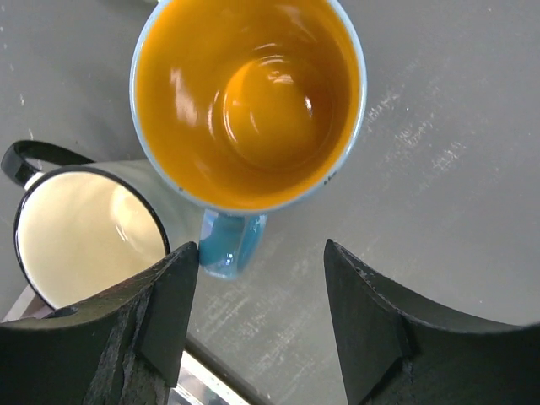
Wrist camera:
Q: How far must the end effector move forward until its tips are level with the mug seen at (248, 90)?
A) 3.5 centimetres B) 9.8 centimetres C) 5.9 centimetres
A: B
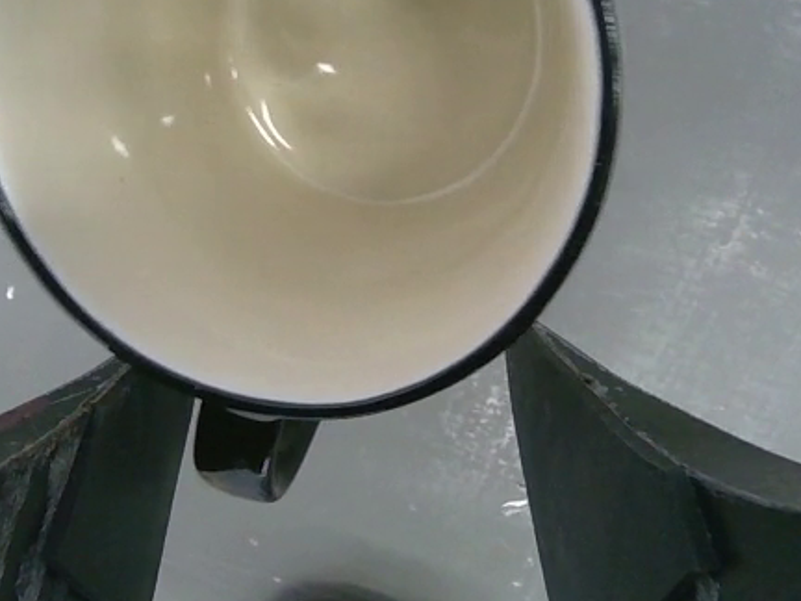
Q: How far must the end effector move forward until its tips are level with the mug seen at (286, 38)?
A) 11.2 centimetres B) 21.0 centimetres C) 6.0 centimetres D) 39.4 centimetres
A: C
